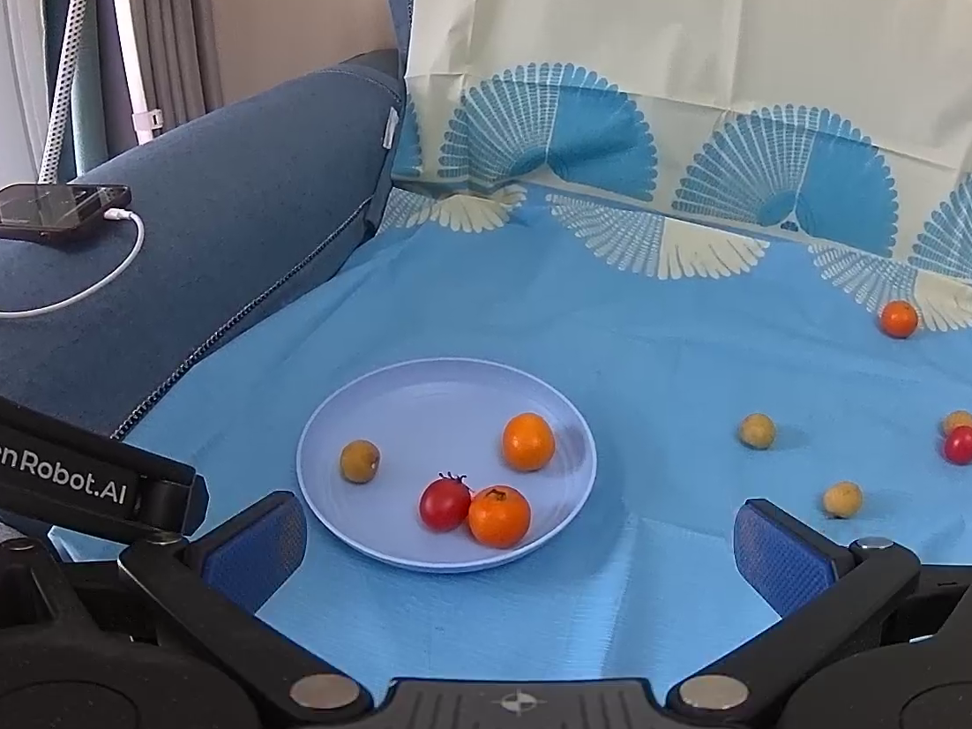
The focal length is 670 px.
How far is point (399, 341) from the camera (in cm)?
55.5
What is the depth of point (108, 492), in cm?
12.2
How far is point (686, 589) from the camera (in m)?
0.361
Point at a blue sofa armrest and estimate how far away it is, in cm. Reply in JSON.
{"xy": [220, 214], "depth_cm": 50.3}
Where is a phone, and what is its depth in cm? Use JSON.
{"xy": [46, 208], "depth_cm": 39.3}
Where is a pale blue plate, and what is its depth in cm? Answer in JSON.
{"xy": [397, 397], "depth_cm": 48.4}
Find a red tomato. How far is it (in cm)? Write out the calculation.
Position in the image: (444, 503)
Endpoints: (435, 533), (451, 477)
Size in the image = √((451 - 435)² + (533 - 477)²) = 58 px
True size ≈ 3.5 cm
Distance from the camera = focal length × true size / size in the image = 670 × 3.5 / 58 = 40.4 cm
